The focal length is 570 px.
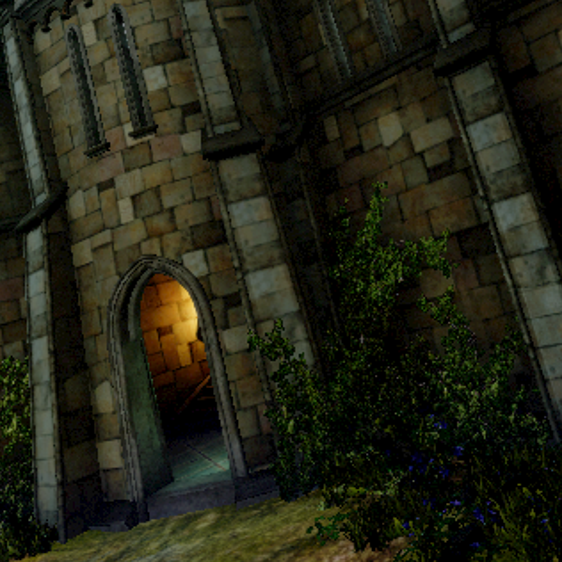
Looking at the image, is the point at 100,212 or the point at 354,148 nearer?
the point at 354,148

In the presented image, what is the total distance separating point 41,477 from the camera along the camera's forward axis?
1054 centimetres

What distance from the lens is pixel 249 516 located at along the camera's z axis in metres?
8.62

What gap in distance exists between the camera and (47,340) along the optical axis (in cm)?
1047

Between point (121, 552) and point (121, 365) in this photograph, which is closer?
point (121, 552)

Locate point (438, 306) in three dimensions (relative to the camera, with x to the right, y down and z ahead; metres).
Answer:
(2.41, 0.34, 8.67)

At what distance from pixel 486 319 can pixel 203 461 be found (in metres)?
7.06

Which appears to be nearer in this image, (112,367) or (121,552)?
(121,552)

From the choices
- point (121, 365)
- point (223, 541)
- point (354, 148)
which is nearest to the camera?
point (223, 541)

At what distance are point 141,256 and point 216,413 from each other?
24.3 feet

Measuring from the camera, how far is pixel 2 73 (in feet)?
41.6

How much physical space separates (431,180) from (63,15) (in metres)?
7.65

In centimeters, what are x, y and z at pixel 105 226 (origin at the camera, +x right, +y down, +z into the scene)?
(-311, -105, 1044)

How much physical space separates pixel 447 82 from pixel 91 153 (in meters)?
6.51

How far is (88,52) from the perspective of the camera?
10.5 meters

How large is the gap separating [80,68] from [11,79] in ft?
5.63

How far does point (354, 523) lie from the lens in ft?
21.3

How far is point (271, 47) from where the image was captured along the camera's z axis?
992 centimetres

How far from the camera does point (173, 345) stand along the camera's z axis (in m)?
17.8

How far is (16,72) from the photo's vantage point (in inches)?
439

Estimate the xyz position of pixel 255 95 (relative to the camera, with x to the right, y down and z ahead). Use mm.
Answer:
(-464, -3447, 10082)

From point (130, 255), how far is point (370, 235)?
420 cm

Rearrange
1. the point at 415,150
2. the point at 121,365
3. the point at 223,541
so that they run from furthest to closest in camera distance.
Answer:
the point at 121,365
the point at 415,150
the point at 223,541
